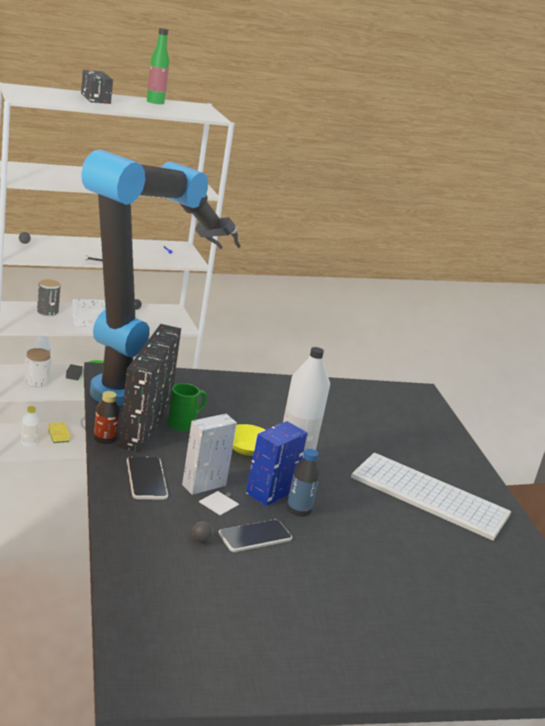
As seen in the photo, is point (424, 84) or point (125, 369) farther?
point (424, 84)

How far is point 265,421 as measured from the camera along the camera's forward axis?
2420mm

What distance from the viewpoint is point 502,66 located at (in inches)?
208.66

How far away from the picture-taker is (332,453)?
2332 mm

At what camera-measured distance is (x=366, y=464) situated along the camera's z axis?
2.277 metres

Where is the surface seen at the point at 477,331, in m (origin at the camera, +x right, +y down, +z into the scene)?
(1.125, -0.174, 5.184)

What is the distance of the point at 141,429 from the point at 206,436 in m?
0.216

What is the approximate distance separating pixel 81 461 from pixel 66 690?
3.559 ft

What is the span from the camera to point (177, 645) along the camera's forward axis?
1.650m

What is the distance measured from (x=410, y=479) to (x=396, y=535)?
22.4 cm

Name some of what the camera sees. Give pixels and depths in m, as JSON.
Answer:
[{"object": "phone", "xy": [255, 535], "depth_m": 1.961}, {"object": "tile", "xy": [218, 503], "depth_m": 2.055}]

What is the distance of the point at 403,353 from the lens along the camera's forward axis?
4.744m

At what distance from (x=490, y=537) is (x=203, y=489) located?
0.648 m

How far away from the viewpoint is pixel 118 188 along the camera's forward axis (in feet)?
6.670

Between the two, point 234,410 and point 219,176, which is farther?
point 219,176

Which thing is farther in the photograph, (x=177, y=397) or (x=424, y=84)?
(x=424, y=84)

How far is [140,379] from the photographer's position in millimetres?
2106

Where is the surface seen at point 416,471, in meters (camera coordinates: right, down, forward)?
(0.348, 0.264, 2.286)
